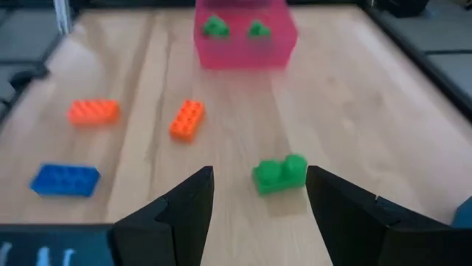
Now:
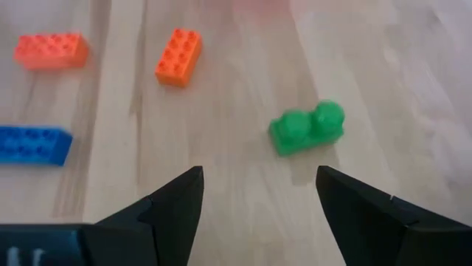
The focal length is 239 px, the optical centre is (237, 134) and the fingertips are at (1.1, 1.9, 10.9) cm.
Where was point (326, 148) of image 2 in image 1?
[295, 191]
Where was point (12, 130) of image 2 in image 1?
[59, 166]
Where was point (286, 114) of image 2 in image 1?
[262, 162]
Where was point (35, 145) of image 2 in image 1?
[74, 178]
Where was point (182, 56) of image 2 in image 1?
[190, 120]
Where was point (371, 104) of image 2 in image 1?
[331, 159]
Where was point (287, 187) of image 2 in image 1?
[265, 220]
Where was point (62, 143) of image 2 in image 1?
[93, 179]
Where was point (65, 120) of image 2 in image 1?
[96, 161]
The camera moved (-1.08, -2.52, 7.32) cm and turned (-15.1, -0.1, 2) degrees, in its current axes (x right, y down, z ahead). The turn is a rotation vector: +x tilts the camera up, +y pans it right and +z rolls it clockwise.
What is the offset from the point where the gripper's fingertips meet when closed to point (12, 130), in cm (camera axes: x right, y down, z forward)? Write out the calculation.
Match in image 1: (59, 166)
Lens distortion: small
Corrected for the turn = (59, 166) rotated by (15.1, 0.1, -2) degrees = (60, 109)
Parallax in x = 60 - 12 = 48 px
Pixels from centre = 60 - 237 = -177 px
Depth = (focal length * move right - pixels from centre * move ahead) / parallax = (239 * (-1.08) - (-177) * 7.32) / 48 = (-258.12 - (-1295.64)) / 48 = 1037.52 / 48 = 21.6 cm
Right of the camera ≈ -20.5 cm
Down from the camera ≈ -0.4 cm
Offset = (right, down, depth) - fingertips = (-20.5, -0.4, 21.6) - (1.1, 1.9, 10.9) = (-21.6, -2.3, 10.7) cm
Between the fingers? no
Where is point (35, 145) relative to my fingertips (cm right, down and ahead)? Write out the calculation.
Match in image 1: (74, 178)
Lens distortion: small
Corrected for the turn = (74, 178) rotated by (15.1, 0.1, -2) degrees = (78, 120)
Parallax in x = 78 - 35 = 43 px
Pixels from centre = 78 - 237 = -159 px
Depth = (focal length * move right - pixels from centre * move ahead) / parallax = (239 * (-1.08) - (-159) * 7.32) / 43 = (-258.12 - (-1163.88)) / 43 = 905.76 / 43 = 21.1 cm
Right of the camera ≈ -18.1 cm
Down from the camera ≈ 0.9 cm
Offset = (right, down, depth) - fingertips = (-18.1, 0.9, 21.1) - (1.1, 1.9, 10.9) = (-19.2, -1.0, 10.2) cm
Between the fingers? no
